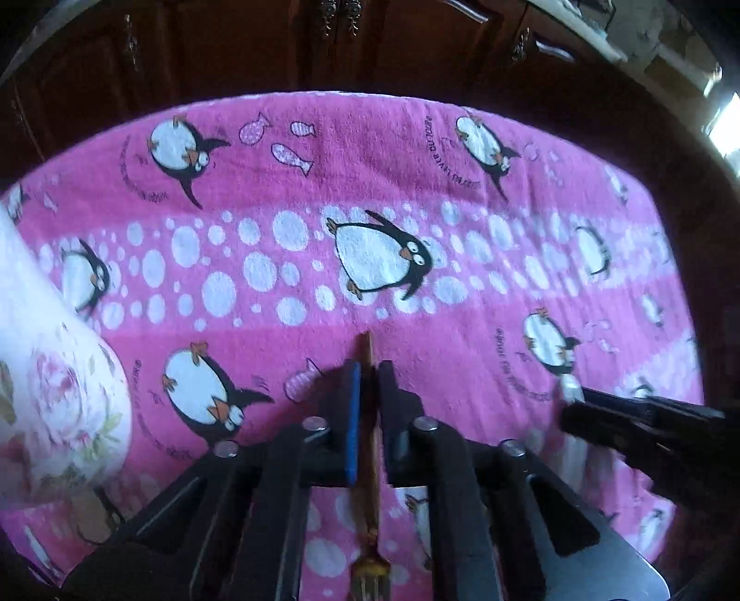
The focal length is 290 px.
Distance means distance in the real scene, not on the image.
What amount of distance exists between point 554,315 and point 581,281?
0.051m

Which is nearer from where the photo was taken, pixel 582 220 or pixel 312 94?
pixel 312 94

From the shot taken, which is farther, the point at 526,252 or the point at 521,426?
the point at 526,252

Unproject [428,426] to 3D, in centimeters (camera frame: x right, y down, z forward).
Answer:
(1.9, 3.7, 7.8)

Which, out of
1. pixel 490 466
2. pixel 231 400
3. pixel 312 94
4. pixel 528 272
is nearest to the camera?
pixel 490 466

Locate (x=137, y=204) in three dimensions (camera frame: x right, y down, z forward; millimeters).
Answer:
(-136, -58, 121)

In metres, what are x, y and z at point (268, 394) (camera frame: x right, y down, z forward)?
(-0.042, 0.039, 0.113)

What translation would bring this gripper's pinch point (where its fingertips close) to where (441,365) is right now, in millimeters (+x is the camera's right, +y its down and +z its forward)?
(36, -4, 0)

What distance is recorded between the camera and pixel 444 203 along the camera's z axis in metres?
0.161

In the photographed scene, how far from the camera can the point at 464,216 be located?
0.537 ft

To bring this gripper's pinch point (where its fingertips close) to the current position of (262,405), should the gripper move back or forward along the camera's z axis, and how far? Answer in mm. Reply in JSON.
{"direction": "back", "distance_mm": 21}

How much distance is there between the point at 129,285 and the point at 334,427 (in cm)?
13.8

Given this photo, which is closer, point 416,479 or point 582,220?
point 416,479

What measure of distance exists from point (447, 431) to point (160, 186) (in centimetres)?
18.3

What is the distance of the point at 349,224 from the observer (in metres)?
0.151

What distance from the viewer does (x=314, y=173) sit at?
5.66 inches

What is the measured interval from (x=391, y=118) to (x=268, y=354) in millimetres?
146

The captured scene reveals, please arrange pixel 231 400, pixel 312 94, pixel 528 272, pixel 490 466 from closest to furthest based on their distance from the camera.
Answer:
1. pixel 490 466
2. pixel 231 400
3. pixel 312 94
4. pixel 528 272

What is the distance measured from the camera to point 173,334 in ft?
0.379

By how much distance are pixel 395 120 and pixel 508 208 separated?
94 millimetres

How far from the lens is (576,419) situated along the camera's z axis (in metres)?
0.104

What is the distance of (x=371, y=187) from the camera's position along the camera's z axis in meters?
0.152

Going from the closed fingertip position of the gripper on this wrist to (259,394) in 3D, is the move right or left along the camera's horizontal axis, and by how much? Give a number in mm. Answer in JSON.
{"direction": "left", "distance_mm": 45}

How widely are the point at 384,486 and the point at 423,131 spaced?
0.189m

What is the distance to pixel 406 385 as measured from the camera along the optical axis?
12.4 cm

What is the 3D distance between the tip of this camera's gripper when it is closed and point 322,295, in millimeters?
43

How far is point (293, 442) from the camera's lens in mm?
72
